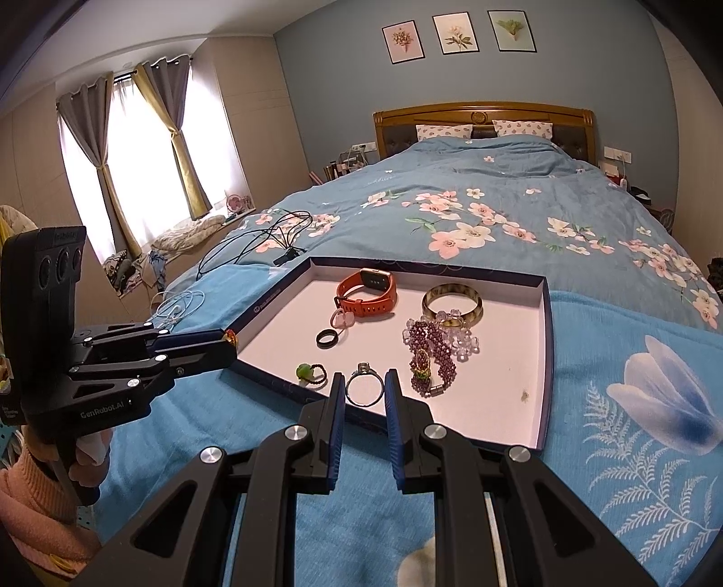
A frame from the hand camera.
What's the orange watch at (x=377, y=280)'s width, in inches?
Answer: 2.7
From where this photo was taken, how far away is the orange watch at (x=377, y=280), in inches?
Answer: 12.4
